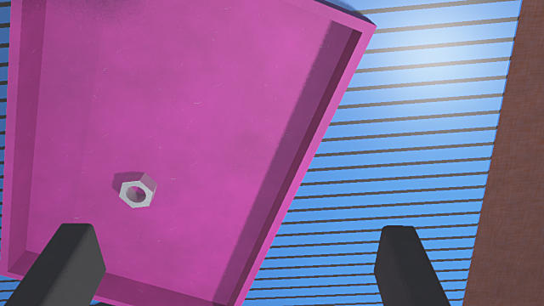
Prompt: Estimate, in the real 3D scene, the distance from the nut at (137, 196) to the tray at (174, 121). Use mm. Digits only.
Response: 79

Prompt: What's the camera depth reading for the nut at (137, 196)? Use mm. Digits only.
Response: 335

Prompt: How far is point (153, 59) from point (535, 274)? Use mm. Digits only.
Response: 1788

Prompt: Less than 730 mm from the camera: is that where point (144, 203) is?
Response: Yes.

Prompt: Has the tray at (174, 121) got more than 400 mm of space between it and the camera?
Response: No.

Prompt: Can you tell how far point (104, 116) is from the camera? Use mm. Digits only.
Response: 306

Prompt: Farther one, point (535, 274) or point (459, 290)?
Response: point (535, 274)

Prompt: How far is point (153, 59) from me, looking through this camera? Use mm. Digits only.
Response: 283

